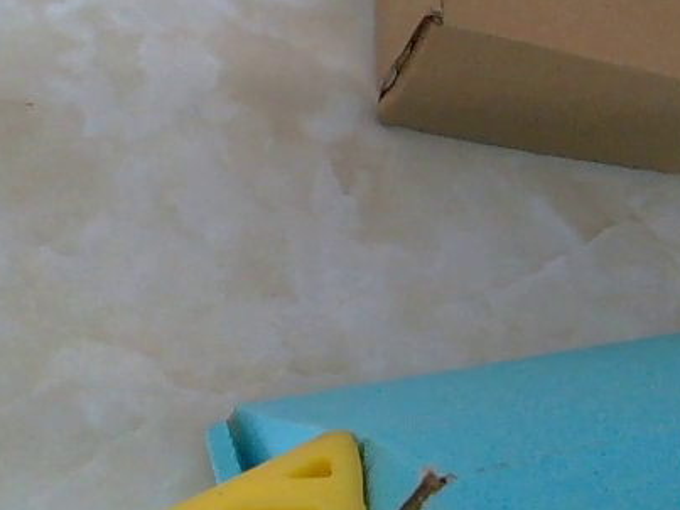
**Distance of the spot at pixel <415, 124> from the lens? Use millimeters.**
The camera is 241 millimeters from the spot at pixel <415, 124>.

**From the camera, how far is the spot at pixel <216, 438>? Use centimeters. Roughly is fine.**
Looks like 18 centimeters.

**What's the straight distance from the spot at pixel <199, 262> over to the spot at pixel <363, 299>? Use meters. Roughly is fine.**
approx 0.05 meters

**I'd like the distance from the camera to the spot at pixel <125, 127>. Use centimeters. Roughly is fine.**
21 centimeters or so.

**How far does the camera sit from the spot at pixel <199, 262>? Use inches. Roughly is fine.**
It's roughly 8 inches from the lens.

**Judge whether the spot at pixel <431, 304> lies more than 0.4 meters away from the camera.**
No

